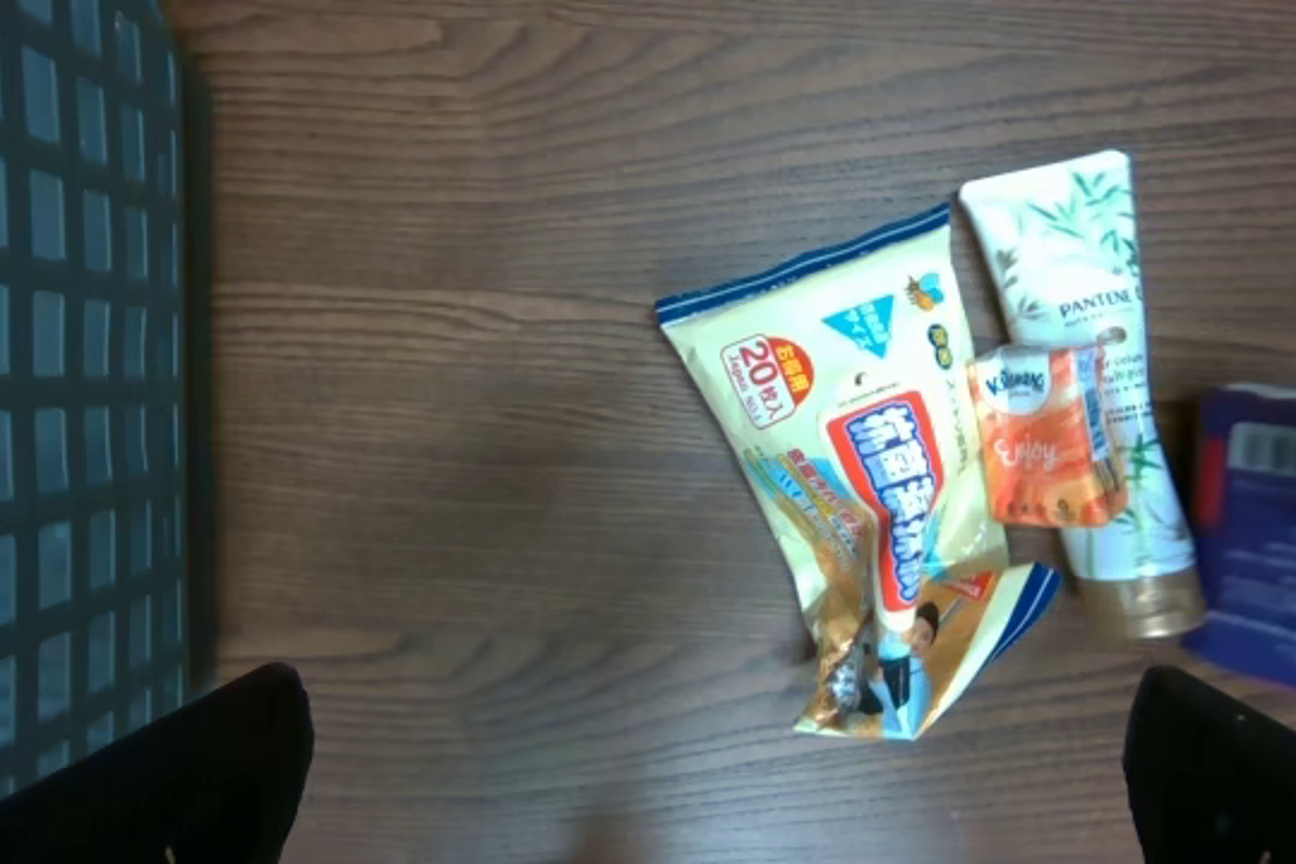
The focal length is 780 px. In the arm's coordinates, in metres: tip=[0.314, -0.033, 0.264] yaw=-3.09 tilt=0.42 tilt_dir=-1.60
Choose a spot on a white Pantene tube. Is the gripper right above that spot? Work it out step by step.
White Pantene tube: pixel (1050, 212)
Going straight down, the gripper lands at: (679, 485)
Error right in the picture ~ 0.163 m
Error up in the picture ~ 0.126 m
Picture right, in the arm's axes = (cos(yaw), sin(yaw)) = (cos(-3.09), sin(-3.09)) = (-0.999, -0.052)
Picture up, in the arm's axes = (-sin(yaw), cos(yaw)) = (0.052, -0.999)
Move = error right * picture right + error up * picture up = 0.163 * (-0.999, -0.052) + 0.126 * (0.052, -0.999) = (-0.156, -0.134) m
New position = tip + move = (0.314, -0.033) + (-0.156, -0.134) = (0.158, -0.167) m
Length of the move = sqrt((-0.156)**2 + (-0.134)**2) = 0.206 m
Lined up (within 0.02 m)? 0.206 >= 0.02, so no
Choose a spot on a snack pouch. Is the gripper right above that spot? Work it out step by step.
Snack pouch: pixel (826, 344)
Going straight down, the gripper lands at: (679, 485)
Error right in the picture ~ 0.060 m
Error up in the picture ~ 0.064 m
Picture right, in the arm's axes = (cos(yaw), sin(yaw)) = (cos(-3.09), sin(-3.09)) = (-0.999, -0.052)
Picture up, in the arm's axes = (-sin(yaw), cos(yaw)) = (0.052, -0.999)
Move = error right * picture right + error up * picture up = 0.060 * (-0.999, -0.052) + 0.064 * (0.052, -0.999) = (-0.057, -0.067) m
New position = tip + move = (0.314, -0.033) + (-0.057, -0.067) = (0.257, -0.100) m
Length of the move = sqrt((-0.057)**2 + (-0.067)**2) = 0.088 m
Lined up (within 0.02 m)? 0.088 >= 0.02, so no
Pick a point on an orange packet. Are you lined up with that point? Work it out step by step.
Orange packet: pixel (1050, 447)
Going straight down, the gripper lands at: (679, 485)
Error right in the picture ~ 0.156 m
Error up in the picture ~ 0.022 m
Picture right, in the arm's axes = (cos(yaw), sin(yaw)) = (cos(-3.09), sin(-3.09)) = (-0.999, -0.052)
Picture up, in the arm's axes = (-sin(yaw), cos(yaw)) = (0.052, -0.999)
Move = error right * picture right + error up * picture up = 0.156 * (-0.999, -0.052) + 0.022 * (0.052, -0.999) = (-0.155, -0.030) m
New position = tip + move = (0.314, -0.033) + (-0.155, -0.030) = (0.159, -0.063) m
Length of the move = sqrt((-0.155)**2 + (-0.030)**2) = 0.158 m
Lined up (within 0.02 m)? 0.158 >= 0.02, so no
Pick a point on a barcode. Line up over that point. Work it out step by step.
Barcode: pixel (1268, 447)
Going straight down, the gripper lands at: (679, 485)
Error right in the picture ~ 0.238 m
Error up in the picture ~ 0.024 m
Picture right, in the arm's axes = (cos(yaw), sin(yaw)) = (cos(-3.09), sin(-3.09)) = (-0.999, -0.052)
Picture up, in the arm's axes = (-sin(yaw), cos(yaw)) = (0.052, -0.999)
Move = error right * picture right + error up * picture up = 0.238 * (-0.999, -0.052) + 0.024 * (0.052, -0.999) = (-0.237, -0.036) m
New position = tip + move = (0.314, -0.033) + (-0.237, -0.036) = (0.077, -0.069) m
Length of the move = sqrt((-0.237)**2 + (-0.036)**2) = 0.240 m
Already lined up (within 0.02 m)? 0.240 >= 0.02, so no
